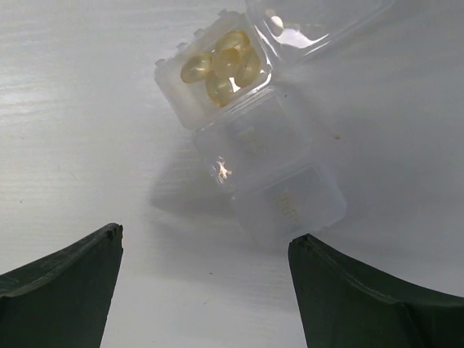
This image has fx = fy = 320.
TCP to the lid at (296, 28) along tool axis	43 millimetres
TCP advance needed to reach the pale tan pill at (196, 69)	45 millimetres
fingertip-to-pale tan pill at (196, 69) lateral offset	3 millimetres left
sideways offset of the lid at (296, 28) from fingertips	35 millimetres right
